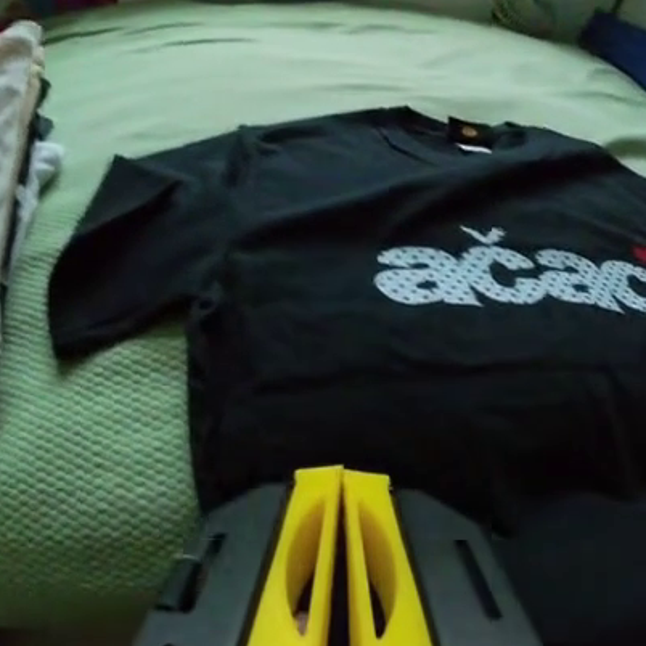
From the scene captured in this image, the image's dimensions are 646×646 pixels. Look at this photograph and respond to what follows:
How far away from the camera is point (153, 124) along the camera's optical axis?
448 millimetres

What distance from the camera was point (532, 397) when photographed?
25.3 cm

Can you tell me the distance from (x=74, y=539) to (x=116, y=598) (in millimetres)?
42

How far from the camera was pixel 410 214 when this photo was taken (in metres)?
0.359

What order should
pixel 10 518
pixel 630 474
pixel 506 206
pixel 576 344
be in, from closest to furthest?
pixel 10 518 < pixel 630 474 < pixel 576 344 < pixel 506 206

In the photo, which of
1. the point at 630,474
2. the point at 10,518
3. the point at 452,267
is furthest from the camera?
the point at 452,267

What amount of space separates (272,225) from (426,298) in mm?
119

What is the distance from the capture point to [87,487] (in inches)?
8.52

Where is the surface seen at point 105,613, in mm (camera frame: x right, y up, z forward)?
(-132, -155, 205)

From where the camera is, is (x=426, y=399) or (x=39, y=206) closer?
(x=426, y=399)

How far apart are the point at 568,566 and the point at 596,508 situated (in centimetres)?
5.4

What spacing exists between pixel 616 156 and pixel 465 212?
0.330 meters

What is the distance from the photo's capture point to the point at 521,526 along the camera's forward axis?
0.215 meters

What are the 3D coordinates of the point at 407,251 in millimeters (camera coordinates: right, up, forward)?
(61, 55, 344)

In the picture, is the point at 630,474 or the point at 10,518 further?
the point at 630,474

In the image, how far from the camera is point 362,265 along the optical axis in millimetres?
324

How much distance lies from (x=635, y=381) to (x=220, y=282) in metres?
0.283

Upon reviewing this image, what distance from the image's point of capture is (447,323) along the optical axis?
11.26 inches

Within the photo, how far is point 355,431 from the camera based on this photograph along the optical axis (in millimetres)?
236

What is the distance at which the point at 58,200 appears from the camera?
13.97 inches

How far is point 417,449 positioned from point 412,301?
0.346 ft

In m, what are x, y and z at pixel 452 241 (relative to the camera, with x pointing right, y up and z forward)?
(0.099, 0.067, 0.355)
